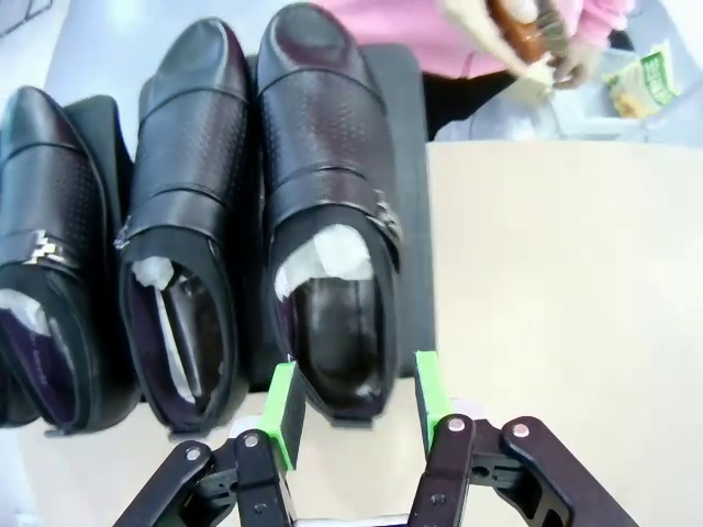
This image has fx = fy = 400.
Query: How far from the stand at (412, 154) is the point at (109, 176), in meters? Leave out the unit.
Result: 0.225
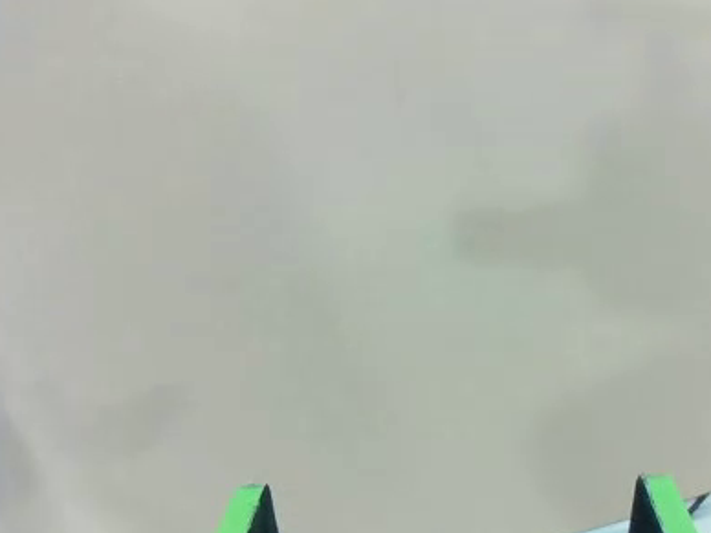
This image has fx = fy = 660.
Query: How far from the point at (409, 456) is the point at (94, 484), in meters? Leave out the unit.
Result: 0.246
